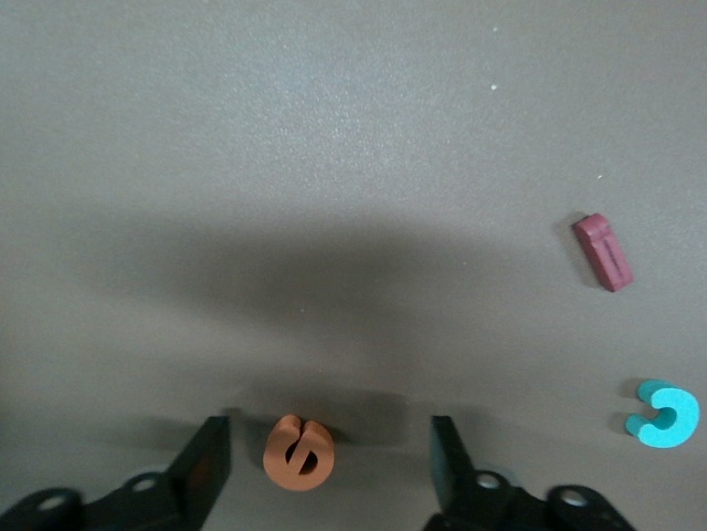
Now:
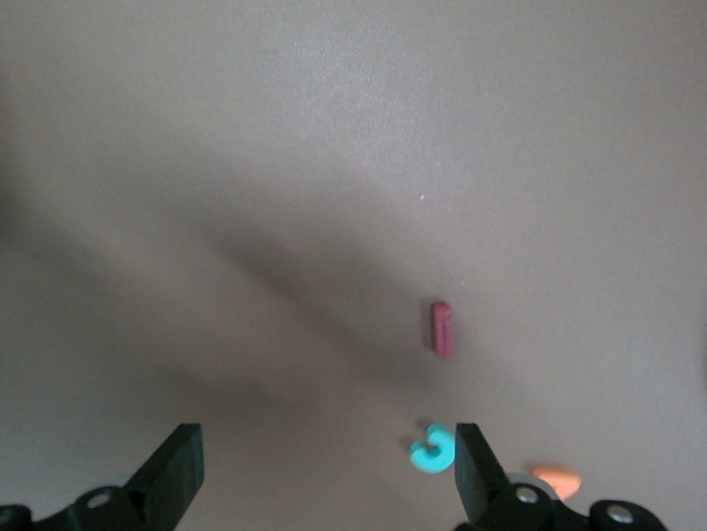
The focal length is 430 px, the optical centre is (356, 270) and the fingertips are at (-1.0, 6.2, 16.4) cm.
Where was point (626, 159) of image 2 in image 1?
out of view
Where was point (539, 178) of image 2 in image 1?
out of view
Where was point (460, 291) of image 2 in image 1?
[602, 189]
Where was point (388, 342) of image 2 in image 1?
[535, 302]
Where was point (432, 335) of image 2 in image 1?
[594, 264]
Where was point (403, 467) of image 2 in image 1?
[635, 454]
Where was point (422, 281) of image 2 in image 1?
[545, 200]
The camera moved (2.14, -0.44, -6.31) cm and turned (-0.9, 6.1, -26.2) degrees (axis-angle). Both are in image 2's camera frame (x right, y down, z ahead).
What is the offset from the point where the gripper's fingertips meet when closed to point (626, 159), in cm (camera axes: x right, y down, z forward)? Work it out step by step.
Match in image 1: out of view, so can't triangulate
Depth ≈ 20.8 cm
Right of the camera = (x − centre x) × depth ÷ focal length = (626 − 356) × 20.8 ÷ 430 = 13.1 cm
Down from the camera = (y − centre y) × depth ÷ focal length = (159 − 270) × 20.8 ÷ 430 = -5.4 cm
From the fingertips = (right, down, depth) − fingertips = (13.1, -5.4, 20.8) − (-1.0, 6.2, 16.4) = (14.1, -11.6, 4.4) cm
Would the fingertips close on that exact spot? no
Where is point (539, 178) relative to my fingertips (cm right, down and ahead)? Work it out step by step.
Match in image 1: out of view, so can't triangulate
Depth ≈ 20.9 cm
Right of the camera = (x − centre x) × depth ÷ focal length = (539 − 356) × 20.9 ÷ 430 = 8.9 cm
Down from the camera = (y − centre y) × depth ÷ focal length = (178 − 270) × 20.9 ÷ 430 = -4.5 cm
From the fingertips = (right, down, depth) − fingertips = (8.9, -4.5, 20.9) − (-1.0, 6.2, 16.4) = (9.9, -10.7, 4.5) cm
Would the fingertips close on that exact spot? no
